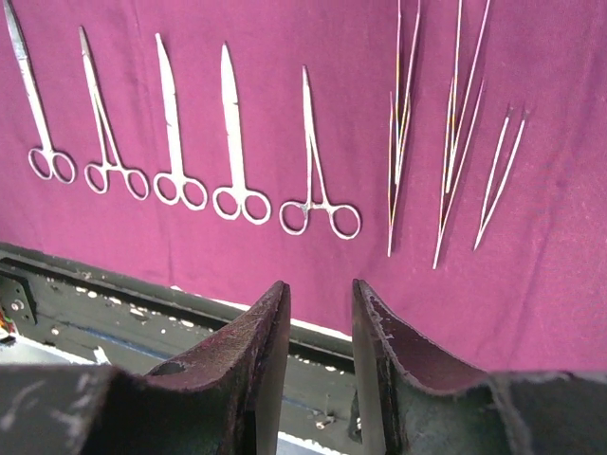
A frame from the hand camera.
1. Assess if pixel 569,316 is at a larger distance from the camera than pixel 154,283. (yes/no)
no
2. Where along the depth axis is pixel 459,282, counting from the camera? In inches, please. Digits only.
11.6
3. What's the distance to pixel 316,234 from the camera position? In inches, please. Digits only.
12.8
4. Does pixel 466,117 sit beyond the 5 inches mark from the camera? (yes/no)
yes
